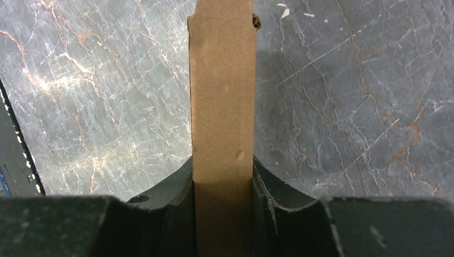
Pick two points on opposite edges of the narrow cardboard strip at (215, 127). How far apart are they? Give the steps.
Physical size ≈ 2.4 cm
Endpoints: (192, 128), (253, 127)
Size in the image = √((253 − 192)² + (128 − 127)²) = 61 px
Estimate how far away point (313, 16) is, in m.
0.172
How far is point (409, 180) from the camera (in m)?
0.178
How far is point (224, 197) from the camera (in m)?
0.098
